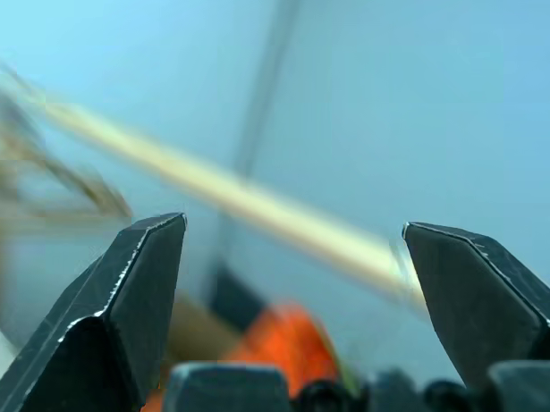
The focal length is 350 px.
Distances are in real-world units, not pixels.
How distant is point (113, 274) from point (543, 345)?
77 mm

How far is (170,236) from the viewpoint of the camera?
0.089 meters

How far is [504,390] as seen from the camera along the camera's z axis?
52 mm

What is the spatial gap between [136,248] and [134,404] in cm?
3.0

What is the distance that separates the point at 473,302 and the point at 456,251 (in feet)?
0.040

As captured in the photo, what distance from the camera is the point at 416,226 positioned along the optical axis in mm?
104

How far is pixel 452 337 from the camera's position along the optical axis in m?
0.081

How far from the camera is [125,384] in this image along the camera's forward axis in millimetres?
65

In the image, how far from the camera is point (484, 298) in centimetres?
7.0

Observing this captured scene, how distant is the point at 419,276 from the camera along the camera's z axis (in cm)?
9.9

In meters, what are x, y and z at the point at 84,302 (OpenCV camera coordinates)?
(-0.033, 0.017, 0.061)

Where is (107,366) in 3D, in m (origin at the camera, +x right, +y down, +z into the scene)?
(-0.029, 0.028, 0.061)

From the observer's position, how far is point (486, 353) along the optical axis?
0.070 m

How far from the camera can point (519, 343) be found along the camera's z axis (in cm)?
6.3

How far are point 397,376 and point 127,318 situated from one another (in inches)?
1.88

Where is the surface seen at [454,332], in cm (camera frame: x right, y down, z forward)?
(4.0, 2.8, 8.0)

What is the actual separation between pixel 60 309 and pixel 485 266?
80mm
